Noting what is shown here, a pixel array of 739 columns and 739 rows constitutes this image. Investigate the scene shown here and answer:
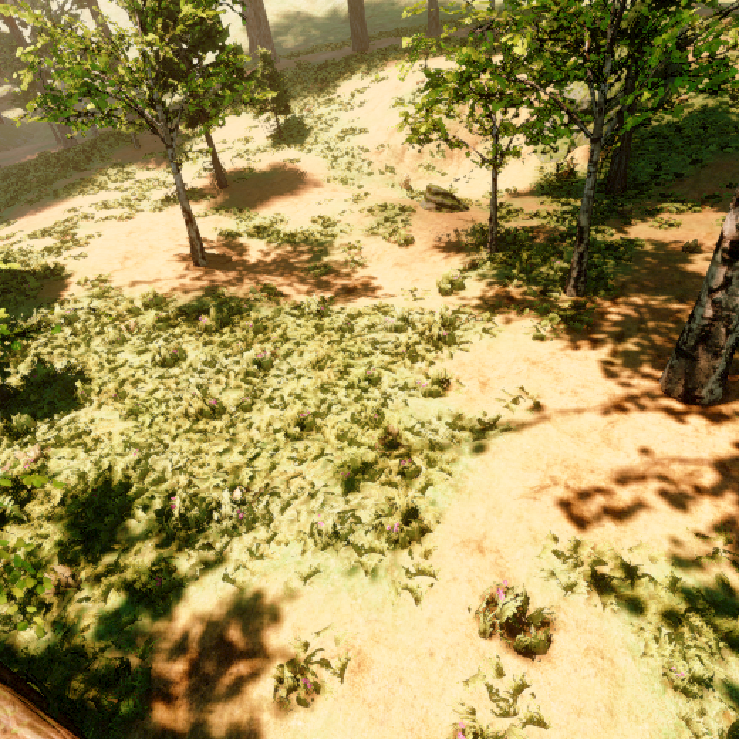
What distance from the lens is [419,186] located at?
20.1 meters

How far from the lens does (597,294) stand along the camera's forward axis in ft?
33.7

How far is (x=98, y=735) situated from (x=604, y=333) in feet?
31.7

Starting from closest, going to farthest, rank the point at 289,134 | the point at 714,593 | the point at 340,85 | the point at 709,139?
the point at 714,593
the point at 709,139
the point at 289,134
the point at 340,85

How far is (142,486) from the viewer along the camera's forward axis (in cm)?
642

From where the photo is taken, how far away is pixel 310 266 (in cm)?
1377

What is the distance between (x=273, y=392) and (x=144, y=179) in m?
18.8

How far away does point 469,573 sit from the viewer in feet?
17.2

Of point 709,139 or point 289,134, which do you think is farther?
point 289,134

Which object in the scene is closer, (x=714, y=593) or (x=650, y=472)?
(x=714, y=593)

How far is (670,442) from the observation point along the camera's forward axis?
6619mm

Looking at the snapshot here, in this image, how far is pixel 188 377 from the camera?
915 centimetres

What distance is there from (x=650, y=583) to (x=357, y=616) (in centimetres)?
331

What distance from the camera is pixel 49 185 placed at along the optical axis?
22.8 meters

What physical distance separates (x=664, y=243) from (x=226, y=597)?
43.0ft

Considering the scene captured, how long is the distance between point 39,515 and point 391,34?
36107 mm

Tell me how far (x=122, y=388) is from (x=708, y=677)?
9428 mm

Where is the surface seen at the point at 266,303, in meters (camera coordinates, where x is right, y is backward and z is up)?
(-2.73, -11.94, 1.73)

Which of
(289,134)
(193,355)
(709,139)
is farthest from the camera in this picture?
(289,134)

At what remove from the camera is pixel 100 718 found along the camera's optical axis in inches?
171

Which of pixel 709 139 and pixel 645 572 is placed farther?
pixel 709 139

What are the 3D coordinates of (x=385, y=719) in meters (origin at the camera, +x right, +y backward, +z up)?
(0.15, -4.18, -3.26)

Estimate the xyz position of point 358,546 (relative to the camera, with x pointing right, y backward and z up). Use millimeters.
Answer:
(-138, -5477, -2150)
